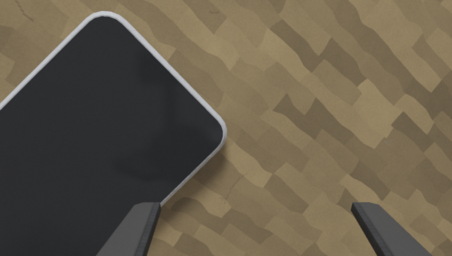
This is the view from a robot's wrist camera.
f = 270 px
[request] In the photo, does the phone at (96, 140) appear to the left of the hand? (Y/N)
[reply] Y
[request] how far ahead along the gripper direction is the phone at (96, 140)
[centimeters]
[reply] 1.6 cm
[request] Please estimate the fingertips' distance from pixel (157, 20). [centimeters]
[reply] 8.4 cm
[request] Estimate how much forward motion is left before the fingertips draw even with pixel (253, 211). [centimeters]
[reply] 2.6 cm
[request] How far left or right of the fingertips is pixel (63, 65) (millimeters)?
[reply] left by 72 mm
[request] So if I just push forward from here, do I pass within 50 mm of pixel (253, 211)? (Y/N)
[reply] Y
